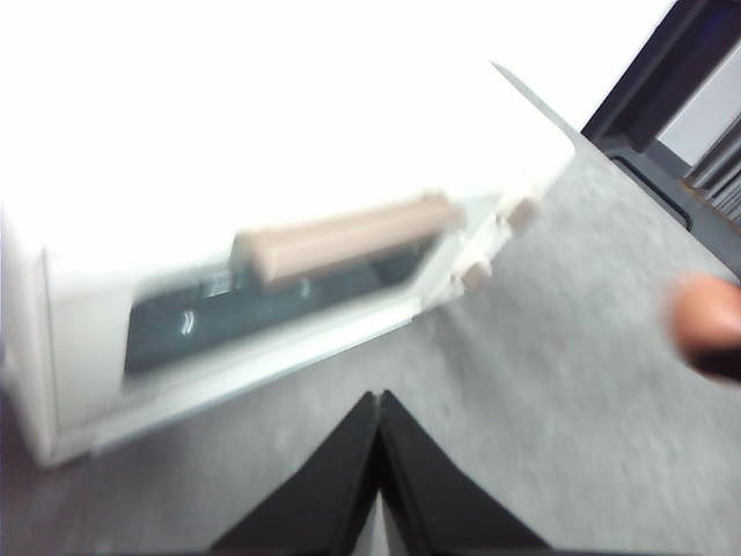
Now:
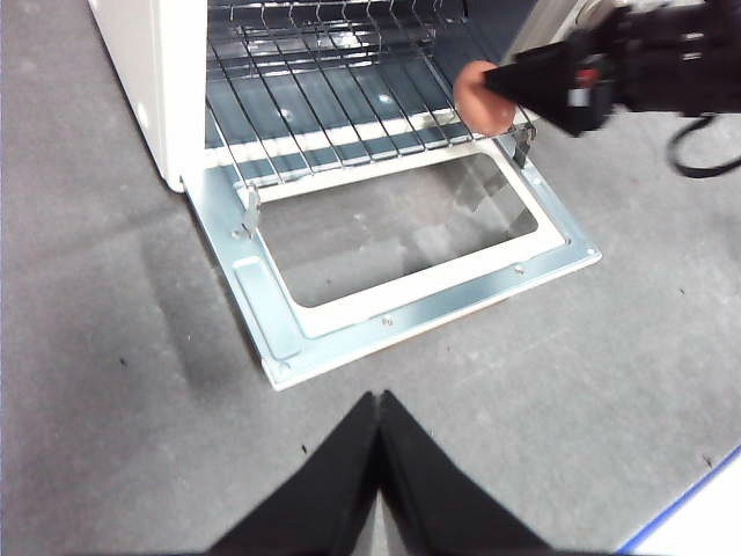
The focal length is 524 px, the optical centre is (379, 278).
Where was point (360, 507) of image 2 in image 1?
on the gripper
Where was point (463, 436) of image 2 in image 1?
out of view
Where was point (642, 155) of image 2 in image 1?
[562, 314]
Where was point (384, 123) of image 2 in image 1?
[306, 321]
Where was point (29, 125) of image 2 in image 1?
out of view
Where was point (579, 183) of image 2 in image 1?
[508, 354]
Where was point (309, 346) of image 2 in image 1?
out of view
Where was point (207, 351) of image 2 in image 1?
out of view
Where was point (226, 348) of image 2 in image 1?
out of view
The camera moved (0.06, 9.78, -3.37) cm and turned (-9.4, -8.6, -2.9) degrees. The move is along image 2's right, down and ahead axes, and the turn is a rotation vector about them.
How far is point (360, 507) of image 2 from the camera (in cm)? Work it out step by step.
Match in image 1: it moves with the camera, so can't triangulate
Estimated depth ≈ 9.2 cm
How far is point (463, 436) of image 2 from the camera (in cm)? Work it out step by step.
Match in image 1: out of view, so can't triangulate
Estimated depth ≈ 36.9 cm
